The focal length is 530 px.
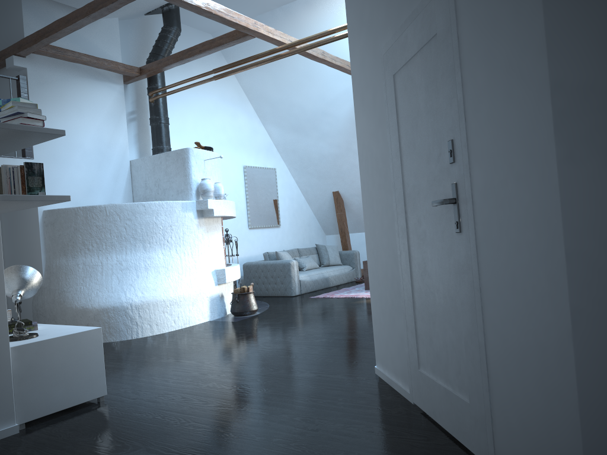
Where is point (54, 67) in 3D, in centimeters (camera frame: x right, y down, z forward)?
(-321, -207, 678)

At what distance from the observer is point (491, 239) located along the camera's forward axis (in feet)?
6.57

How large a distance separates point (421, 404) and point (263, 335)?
285 cm

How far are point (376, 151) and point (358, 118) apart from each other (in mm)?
424

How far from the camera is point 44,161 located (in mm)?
6569

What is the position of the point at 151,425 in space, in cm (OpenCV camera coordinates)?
(-88, 115, 305)

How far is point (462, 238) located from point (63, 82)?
6.30m

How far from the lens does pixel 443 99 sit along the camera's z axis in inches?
91.1

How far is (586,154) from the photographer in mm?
1535

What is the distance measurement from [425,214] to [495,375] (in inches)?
34.4

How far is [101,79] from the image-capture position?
7336mm

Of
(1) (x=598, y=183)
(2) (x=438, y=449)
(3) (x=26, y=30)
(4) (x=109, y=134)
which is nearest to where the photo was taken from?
(1) (x=598, y=183)

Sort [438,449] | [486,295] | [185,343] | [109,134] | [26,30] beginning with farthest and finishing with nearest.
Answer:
[109,134] → [26,30] → [185,343] → [438,449] → [486,295]

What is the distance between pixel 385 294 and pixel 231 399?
3.97ft

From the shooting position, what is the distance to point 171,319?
6329 millimetres

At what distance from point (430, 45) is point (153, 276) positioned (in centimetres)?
482

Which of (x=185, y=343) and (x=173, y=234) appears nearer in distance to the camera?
(x=185, y=343)

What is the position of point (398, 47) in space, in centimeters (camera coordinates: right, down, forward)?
(50, -96, 281)

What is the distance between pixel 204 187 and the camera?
694 centimetres

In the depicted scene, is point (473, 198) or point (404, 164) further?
point (404, 164)

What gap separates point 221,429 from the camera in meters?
2.90

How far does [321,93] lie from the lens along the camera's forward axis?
9.45 m

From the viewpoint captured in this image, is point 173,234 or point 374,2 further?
point 173,234
